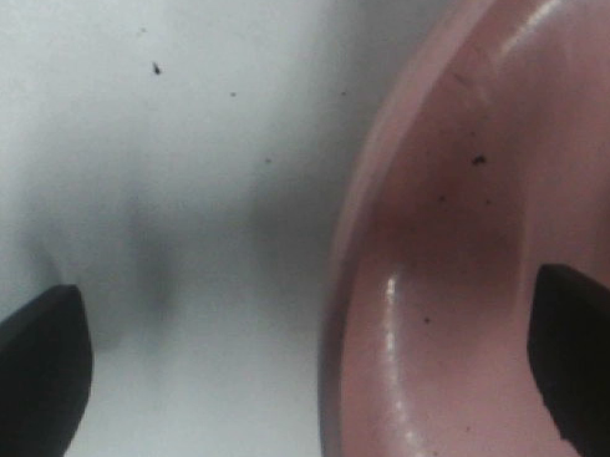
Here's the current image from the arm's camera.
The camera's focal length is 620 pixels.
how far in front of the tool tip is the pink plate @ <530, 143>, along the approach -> 1.3 cm
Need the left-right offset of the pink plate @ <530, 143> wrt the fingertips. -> right 4.6 cm
